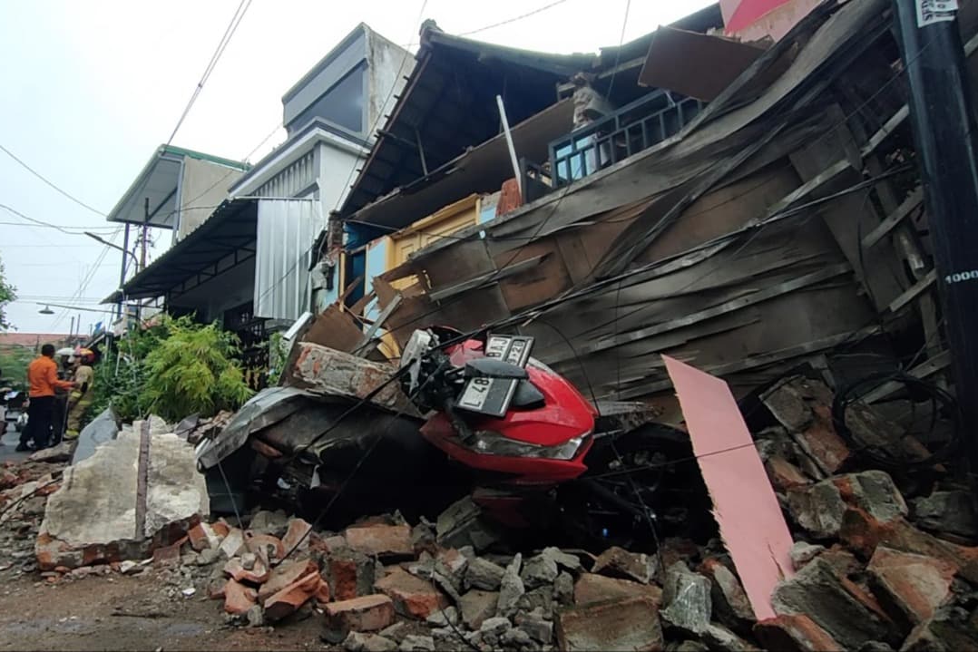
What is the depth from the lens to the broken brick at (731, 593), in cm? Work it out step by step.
Edges: (710, 556), (743, 630)
Physical size across the view ≈ 31.4 cm
Apparent size = √((743 − 710)² + (630 − 556)²) = 81 px
Focal length ≈ 530 px
Distance from the camera = focal length × physical size / apparent size = 530 × 31.4 / 81 = 205.5 cm
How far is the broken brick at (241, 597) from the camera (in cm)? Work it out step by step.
Edges: (235, 580), (235, 615)
Physical size across the view ≈ 15.7 cm
Apparent size = 615 − 580 = 35 px
Distance from the camera = focal length × physical size / apparent size = 530 × 15.7 / 35 = 237.7 cm
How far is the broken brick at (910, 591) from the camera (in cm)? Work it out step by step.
Edges: (866, 567), (951, 585)
Physical size across the view ≈ 30.2 cm
Apparent size = √((951 − 866)² + (585 − 567)²) = 87 px
Distance from the camera = focal length × physical size / apparent size = 530 × 30.2 / 87 = 184.0 cm
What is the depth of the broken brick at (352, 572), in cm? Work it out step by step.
Edges: (323, 575), (375, 575)
Physical size across the view ≈ 24.1 cm
Apparent size = 375 − 323 = 52 px
Distance from the camera = focal length × physical size / apparent size = 530 × 24.1 / 52 = 245.6 cm
